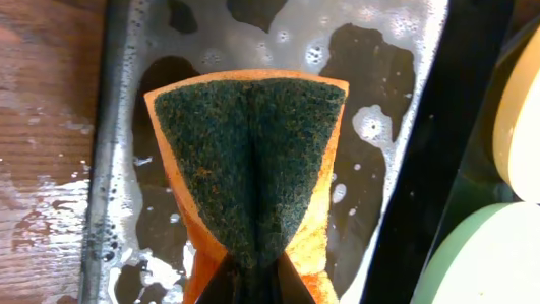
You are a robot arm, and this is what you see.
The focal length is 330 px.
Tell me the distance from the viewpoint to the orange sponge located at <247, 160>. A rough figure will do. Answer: ~9 centimetres
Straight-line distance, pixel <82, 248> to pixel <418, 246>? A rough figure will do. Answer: ~18 centimetres
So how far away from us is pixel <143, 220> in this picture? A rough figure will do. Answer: ~16 centimetres
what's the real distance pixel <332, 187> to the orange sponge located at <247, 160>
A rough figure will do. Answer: ~12 centimetres
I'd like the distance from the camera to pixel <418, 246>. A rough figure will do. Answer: ~20 centimetres
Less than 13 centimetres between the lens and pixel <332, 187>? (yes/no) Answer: no
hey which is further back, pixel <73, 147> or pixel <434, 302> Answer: pixel <434, 302>
